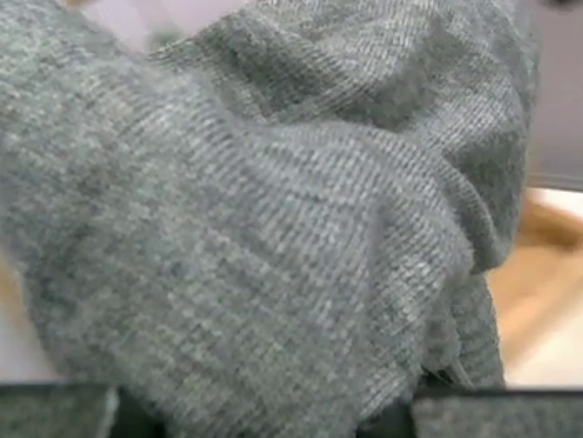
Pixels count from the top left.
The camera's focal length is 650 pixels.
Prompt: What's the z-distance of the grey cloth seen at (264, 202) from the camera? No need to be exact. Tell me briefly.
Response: 75 mm or so.

